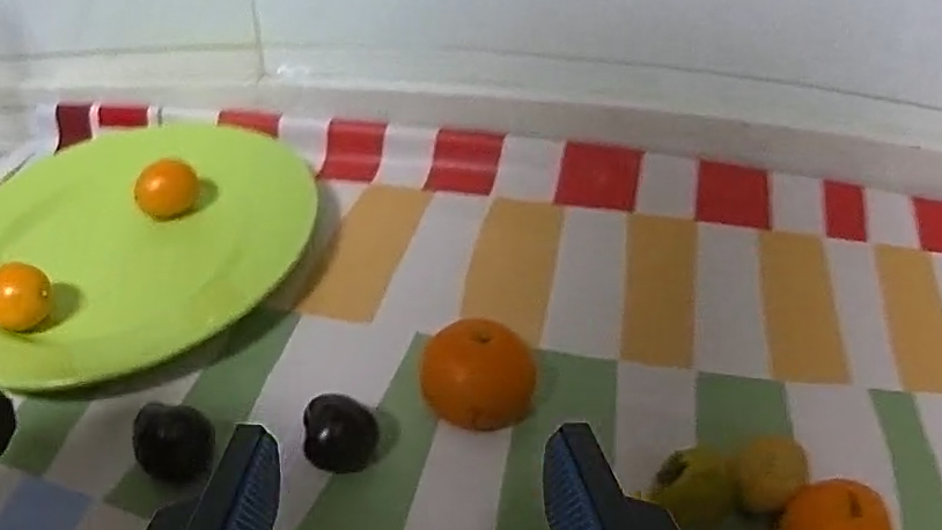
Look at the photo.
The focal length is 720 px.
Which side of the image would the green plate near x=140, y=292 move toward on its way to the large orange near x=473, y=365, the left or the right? Right
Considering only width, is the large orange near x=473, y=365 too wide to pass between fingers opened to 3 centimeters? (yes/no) Yes
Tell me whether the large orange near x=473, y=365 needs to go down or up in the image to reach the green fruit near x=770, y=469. Down
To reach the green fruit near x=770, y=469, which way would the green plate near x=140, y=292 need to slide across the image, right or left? Right
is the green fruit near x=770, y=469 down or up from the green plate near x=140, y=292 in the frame Down
